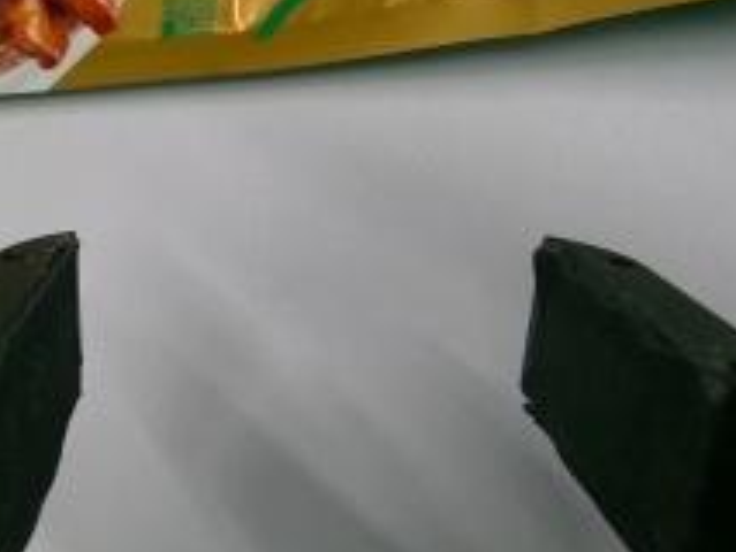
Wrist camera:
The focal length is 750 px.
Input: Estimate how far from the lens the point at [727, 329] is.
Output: The camera is 3.1 in from the point at [727, 329].
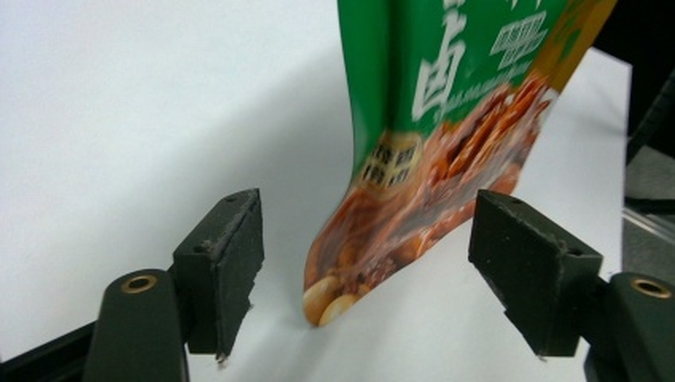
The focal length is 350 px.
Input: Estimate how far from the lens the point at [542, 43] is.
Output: The camera is 5.4 in from the point at [542, 43].
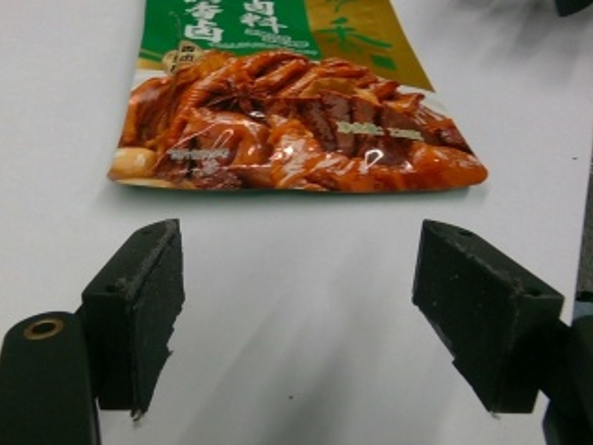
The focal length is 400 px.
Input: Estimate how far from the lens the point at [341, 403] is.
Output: The camera is 5.1 in from the point at [341, 403].
